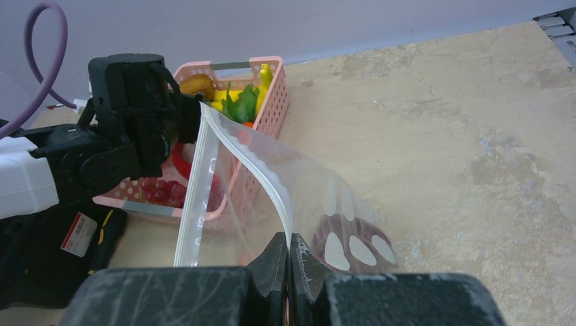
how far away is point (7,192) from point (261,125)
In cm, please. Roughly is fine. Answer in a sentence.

The real-world distance between point (261,125) and point (7,192) is approximately 28 cm.

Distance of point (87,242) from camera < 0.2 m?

nope

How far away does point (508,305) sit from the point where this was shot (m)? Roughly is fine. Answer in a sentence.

Looking through the camera, point (508,305) is about 0.29 m away.

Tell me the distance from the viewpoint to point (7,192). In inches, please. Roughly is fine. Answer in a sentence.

The camera is separated from point (7,192) by 9 in.

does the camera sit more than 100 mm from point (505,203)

yep

